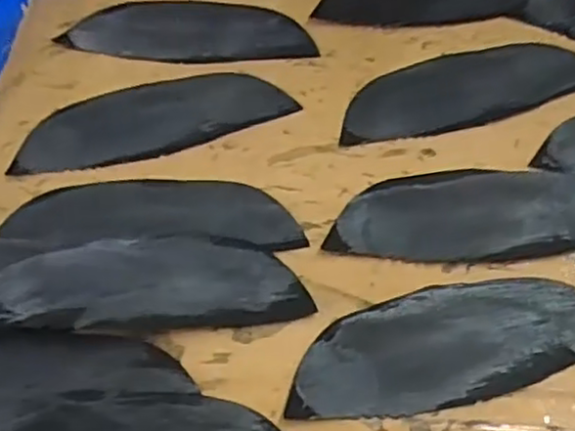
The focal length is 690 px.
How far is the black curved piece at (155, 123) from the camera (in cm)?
35.1
